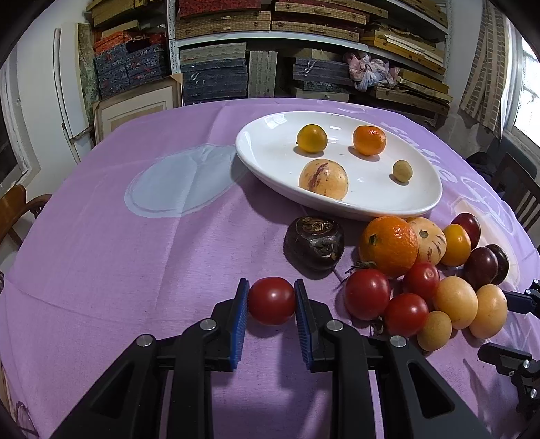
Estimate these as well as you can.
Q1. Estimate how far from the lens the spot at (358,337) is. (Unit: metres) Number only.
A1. 0.067

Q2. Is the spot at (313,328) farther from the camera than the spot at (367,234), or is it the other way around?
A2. spot at (367,234)

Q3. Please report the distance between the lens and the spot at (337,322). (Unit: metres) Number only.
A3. 0.077

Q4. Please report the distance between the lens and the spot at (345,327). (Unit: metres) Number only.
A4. 0.073

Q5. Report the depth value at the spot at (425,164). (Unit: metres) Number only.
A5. 0.226

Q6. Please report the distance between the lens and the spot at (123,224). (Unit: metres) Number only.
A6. 0.185

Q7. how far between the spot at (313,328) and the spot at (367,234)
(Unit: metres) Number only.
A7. 0.083

